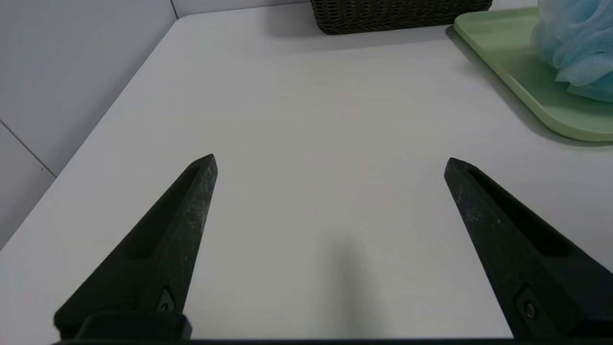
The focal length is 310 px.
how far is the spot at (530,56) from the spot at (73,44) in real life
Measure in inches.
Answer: about 19.4in
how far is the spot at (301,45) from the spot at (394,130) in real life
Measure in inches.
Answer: about 8.7in
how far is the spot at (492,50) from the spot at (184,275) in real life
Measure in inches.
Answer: about 16.1in
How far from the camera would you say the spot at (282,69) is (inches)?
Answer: about 14.9in
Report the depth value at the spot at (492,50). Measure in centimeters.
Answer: about 35.7cm
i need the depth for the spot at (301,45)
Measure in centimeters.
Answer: about 42.5cm
